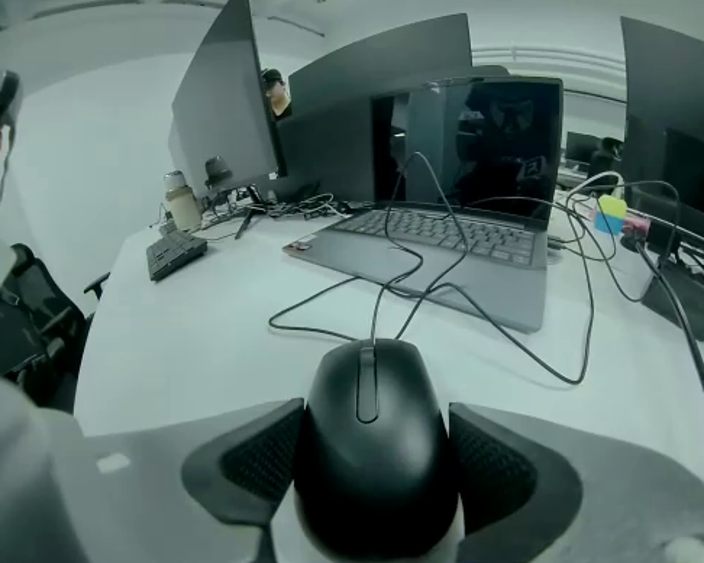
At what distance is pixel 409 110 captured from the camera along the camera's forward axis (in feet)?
0.997

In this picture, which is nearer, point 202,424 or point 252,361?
point 202,424

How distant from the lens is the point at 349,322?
17.0 centimetres

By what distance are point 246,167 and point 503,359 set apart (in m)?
0.498

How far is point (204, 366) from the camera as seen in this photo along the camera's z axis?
0.155 m

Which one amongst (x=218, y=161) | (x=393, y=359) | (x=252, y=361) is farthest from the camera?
(x=218, y=161)

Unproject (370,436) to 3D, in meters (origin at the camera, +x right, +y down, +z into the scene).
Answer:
(0.007, 0.066, 0.081)

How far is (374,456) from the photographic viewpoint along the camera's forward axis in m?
0.075

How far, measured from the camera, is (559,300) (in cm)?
13.5

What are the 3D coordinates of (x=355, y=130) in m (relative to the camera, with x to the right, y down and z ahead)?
(0.002, -0.313, 0.412)

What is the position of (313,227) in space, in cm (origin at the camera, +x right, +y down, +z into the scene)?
(-7.2, -10.0, 40.4)

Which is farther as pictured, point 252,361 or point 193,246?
point 193,246

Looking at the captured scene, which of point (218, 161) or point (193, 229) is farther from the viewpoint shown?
point (193, 229)

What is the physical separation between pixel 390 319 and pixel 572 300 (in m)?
0.159

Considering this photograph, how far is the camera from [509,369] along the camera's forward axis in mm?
103

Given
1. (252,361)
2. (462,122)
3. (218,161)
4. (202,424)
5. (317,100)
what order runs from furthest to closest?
(218,161)
(317,100)
(462,122)
(252,361)
(202,424)

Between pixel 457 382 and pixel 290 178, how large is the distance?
67.2 centimetres

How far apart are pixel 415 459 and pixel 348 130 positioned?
53.0 centimetres

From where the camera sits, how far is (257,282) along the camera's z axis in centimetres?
25.6

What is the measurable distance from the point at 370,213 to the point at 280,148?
0.187 metres

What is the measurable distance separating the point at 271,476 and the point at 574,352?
0.605 feet

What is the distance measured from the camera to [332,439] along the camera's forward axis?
0.274ft

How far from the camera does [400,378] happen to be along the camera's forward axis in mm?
100
